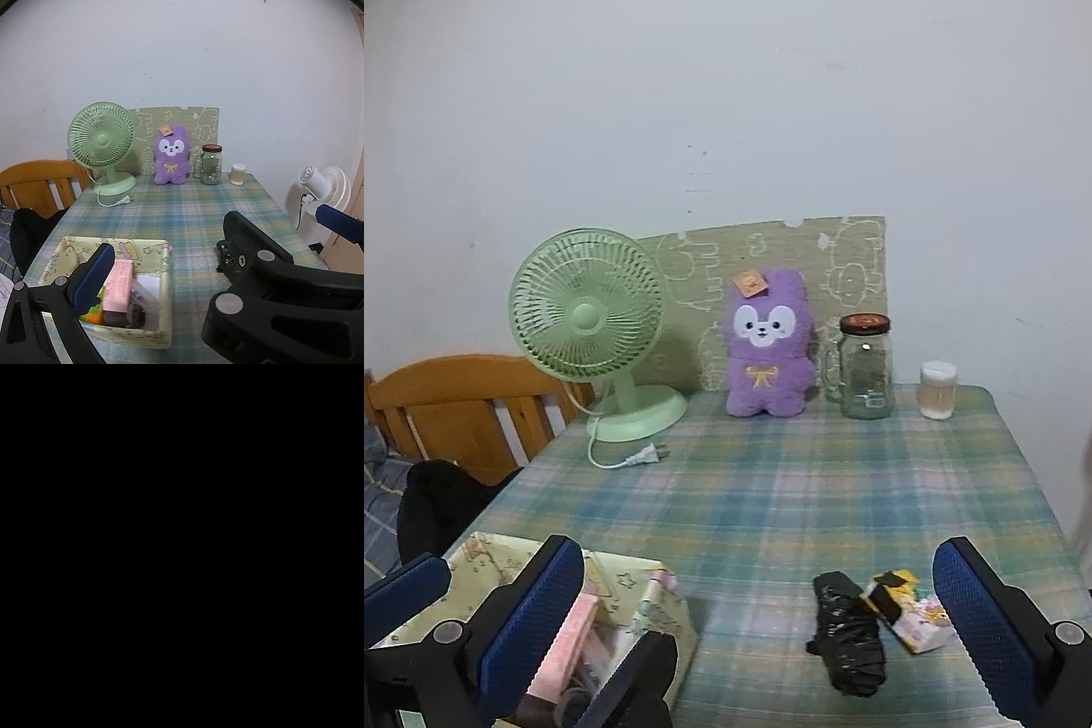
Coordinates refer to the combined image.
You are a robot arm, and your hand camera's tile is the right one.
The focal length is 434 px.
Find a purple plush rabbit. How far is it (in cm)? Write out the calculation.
Position in the image: (767, 358)
Opposite edges: (764, 271), (772, 416)
Size in the image = sqrt((772 - 764)**2 + (416 - 271)**2) = 145 px
Actual size ~ 22.5 cm
Depth = focal length * actual size / size in the image = 434 * 22.5 / 145 = 67.3 cm
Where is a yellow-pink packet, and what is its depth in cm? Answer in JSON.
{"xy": [914, 610], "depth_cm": 27.9}
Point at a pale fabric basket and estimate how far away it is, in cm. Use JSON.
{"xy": [666, 612], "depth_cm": 26.7}
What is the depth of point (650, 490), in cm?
52.4
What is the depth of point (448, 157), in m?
0.617
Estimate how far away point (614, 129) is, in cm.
57.7
